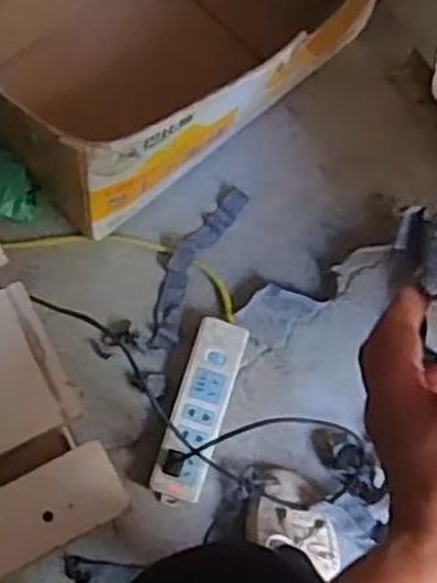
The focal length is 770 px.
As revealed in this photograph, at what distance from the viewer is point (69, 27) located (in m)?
0.955

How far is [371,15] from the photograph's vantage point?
955 mm

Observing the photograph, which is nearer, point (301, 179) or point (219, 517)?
point (219, 517)

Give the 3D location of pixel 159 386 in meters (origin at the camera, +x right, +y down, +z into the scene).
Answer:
(-0.064, 0.103, 0.823)

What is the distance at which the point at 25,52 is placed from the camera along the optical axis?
3.056ft

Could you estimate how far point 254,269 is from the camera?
87.8 cm

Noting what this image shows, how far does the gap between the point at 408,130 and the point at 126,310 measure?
1.281 ft

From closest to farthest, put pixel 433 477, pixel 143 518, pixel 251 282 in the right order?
1. pixel 433 477
2. pixel 143 518
3. pixel 251 282

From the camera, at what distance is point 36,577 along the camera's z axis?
77.6cm

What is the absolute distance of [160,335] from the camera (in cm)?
84.7

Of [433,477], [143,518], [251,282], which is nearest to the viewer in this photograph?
[433,477]

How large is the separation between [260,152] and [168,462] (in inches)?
15.14

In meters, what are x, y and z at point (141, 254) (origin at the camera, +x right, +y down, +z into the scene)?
(-0.088, -0.042, 0.874)

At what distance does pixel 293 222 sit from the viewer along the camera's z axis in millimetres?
896

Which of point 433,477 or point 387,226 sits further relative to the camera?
point 387,226

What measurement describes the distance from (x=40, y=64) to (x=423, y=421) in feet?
2.500

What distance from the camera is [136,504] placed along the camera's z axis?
0.789 m

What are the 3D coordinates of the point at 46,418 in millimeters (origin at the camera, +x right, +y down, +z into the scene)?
(-126, 93, 552)

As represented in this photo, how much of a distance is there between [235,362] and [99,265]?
7.42 inches

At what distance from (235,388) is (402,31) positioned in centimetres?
48.6

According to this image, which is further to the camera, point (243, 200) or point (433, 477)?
point (243, 200)

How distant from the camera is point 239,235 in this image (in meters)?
0.887

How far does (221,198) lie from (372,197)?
17.1 centimetres
